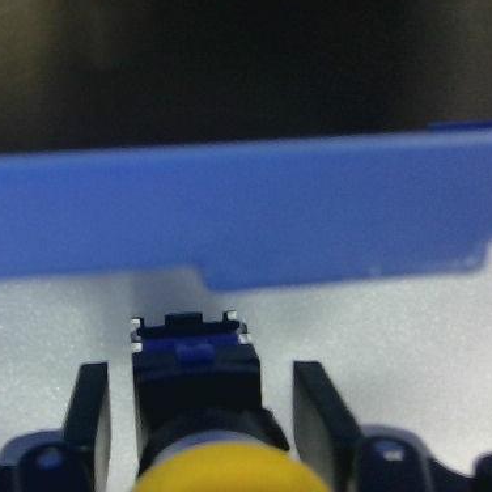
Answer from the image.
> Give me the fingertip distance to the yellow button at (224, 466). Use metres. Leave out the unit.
0.056
